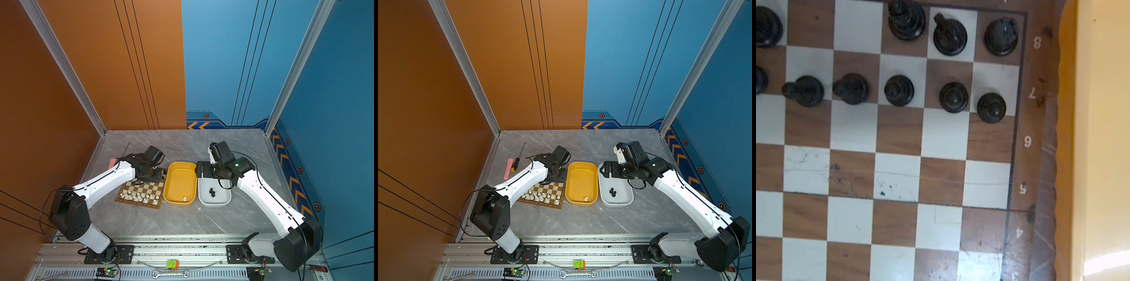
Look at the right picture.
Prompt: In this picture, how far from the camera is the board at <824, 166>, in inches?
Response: 7.3 inches.

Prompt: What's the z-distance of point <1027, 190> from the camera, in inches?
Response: 7.1 inches.

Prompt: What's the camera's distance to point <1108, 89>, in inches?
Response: 7.2 inches.

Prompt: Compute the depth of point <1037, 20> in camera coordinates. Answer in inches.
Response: 6.6 inches.

